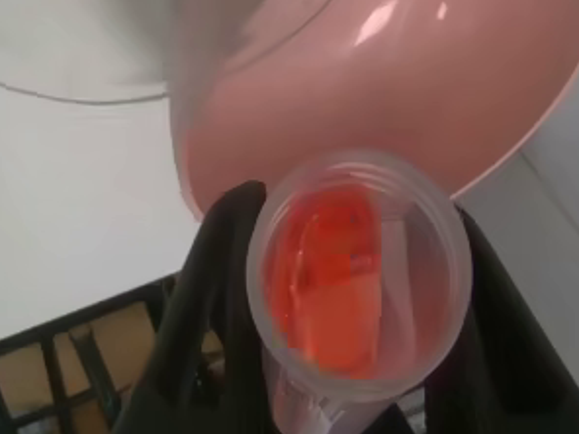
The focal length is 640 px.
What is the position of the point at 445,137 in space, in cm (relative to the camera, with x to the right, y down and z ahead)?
(6.5, -3.3, 26.8)

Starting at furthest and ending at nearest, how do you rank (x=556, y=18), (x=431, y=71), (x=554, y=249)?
(x=554, y=249) > (x=431, y=71) > (x=556, y=18)

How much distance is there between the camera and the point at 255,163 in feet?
0.840

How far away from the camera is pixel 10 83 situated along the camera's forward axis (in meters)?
0.224

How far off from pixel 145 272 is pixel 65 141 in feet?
0.389

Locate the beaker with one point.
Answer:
(333, 290)

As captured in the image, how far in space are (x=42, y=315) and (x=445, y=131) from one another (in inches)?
9.29

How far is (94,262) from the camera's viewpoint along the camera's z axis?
33.0 centimetres

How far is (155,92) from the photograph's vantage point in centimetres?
25.7

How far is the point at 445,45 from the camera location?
0.852 ft

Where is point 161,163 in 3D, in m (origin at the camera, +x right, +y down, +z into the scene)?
(-0.059, -0.024, 0.292)

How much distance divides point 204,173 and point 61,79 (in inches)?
2.63

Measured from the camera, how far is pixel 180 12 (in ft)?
0.737

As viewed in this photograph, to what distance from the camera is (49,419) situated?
0.911 m

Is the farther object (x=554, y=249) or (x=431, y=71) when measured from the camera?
(x=554, y=249)

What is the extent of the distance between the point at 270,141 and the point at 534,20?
0.109m

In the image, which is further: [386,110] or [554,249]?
[554,249]

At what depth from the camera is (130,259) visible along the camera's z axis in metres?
0.341

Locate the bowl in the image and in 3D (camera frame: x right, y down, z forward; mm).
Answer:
(446, 24), at (62, -76, 254)
